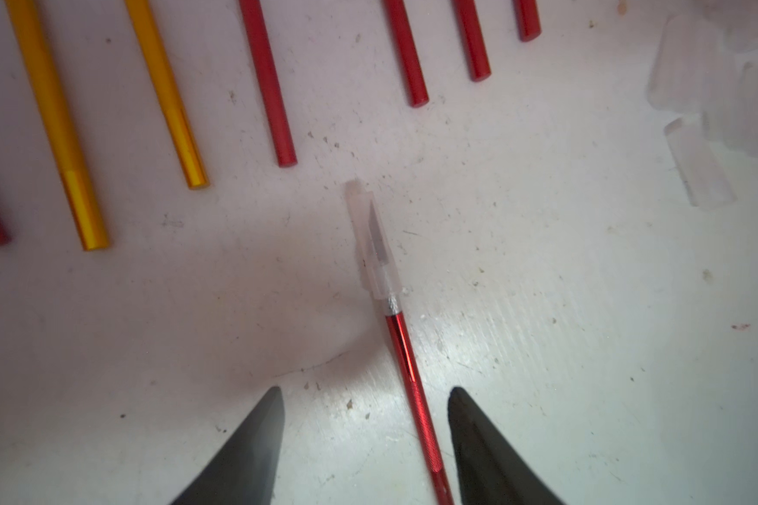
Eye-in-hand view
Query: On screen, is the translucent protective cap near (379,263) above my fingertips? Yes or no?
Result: yes
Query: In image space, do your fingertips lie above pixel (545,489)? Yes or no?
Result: yes
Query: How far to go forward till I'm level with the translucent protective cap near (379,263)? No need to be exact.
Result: 4 cm
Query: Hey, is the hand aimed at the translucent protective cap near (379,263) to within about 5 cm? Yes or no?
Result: yes
